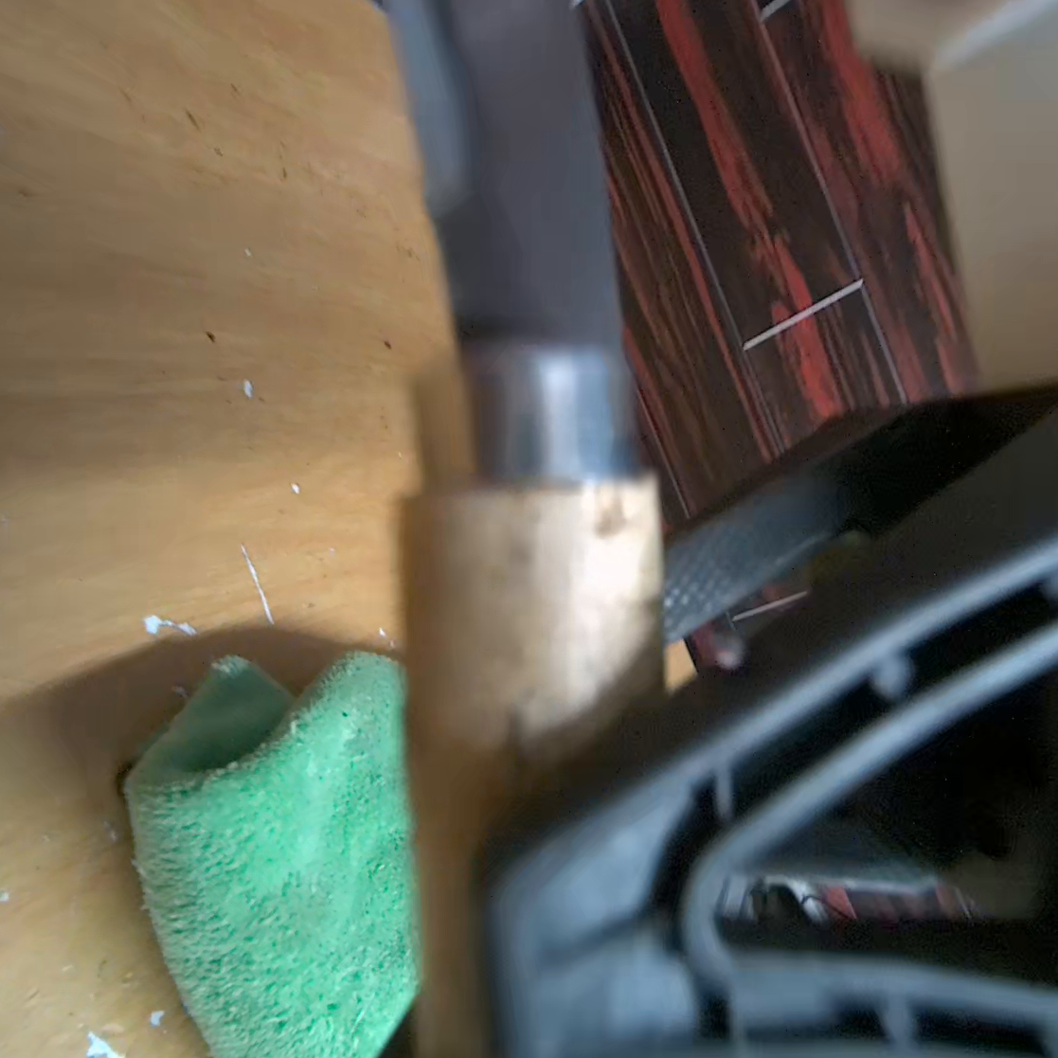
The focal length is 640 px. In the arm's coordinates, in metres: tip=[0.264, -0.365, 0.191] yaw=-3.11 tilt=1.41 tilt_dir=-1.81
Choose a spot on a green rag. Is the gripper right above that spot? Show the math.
Green rag: pixel (263, 790)
Going straight down, the gripper lands at: (31, 1050)
Offset right in the image: about 0.001 m
Offset up in the image: about 0.049 m
Image right, in the arm's axes = (cos(yaw), sin(yaw)) = (cos(-3.11), sin(-3.11)) = (-1.000, -0.032)
Image up, in the arm's axes = (-sin(yaw), cos(yaw)) = (0.032, -1.000)
Move = offset right * image right + offset up * image up = 0.001 * (-1.000, -0.032) + 0.049 * (0.032, -1.000) = (0.001, -0.049) m
Target = tip + move = (0.264, -0.365) + (0.001, -0.049) = (0.265, -0.414) m
Length of the move = sqrt(0.001^2 + (-0.049)^2) = 0.049 m
Lined up (within 0.02 m)? 0.049 >= 0.02, so no
